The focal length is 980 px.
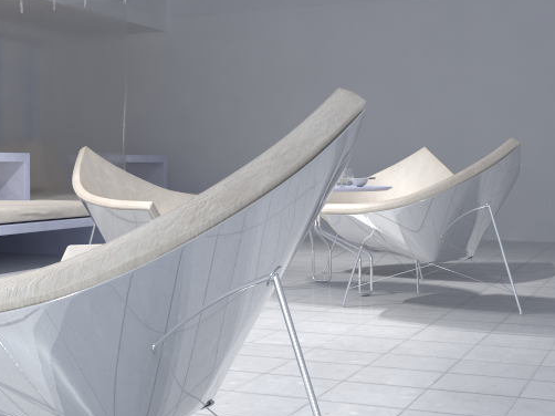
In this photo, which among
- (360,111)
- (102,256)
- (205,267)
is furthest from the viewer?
(360,111)

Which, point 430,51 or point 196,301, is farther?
point 430,51

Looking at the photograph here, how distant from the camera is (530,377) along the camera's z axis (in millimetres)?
3049

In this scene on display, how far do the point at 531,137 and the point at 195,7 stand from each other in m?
3.44

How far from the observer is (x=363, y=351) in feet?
11.3

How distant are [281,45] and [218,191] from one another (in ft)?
26.5

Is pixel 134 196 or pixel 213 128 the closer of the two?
pixel 134 196

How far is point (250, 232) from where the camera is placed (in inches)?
54.5

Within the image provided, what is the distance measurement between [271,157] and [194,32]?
8399 millimetres

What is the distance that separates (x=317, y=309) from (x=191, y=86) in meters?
5.52

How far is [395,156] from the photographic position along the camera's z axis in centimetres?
890

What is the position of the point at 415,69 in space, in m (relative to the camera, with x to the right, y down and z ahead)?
(1.22, -1.24, 8.80)

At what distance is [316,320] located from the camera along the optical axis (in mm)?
4127

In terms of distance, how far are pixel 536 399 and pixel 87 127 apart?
4.93 metres

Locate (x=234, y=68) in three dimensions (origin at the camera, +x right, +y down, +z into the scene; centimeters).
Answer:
(-41, -135, 943)

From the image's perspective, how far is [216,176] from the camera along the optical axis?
955cm

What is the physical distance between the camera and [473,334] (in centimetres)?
381

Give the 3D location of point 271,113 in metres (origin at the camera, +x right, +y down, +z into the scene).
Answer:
(-0.06, -0.90, 9.32)

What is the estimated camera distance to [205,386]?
1.58 metres

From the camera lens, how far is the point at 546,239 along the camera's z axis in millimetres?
8461

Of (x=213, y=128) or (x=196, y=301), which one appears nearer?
(x=196, y=301)

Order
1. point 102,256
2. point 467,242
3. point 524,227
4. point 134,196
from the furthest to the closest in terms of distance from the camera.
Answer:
point 524,227
point 134,196
point 467,242
point 102,256

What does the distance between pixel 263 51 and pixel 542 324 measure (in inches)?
226
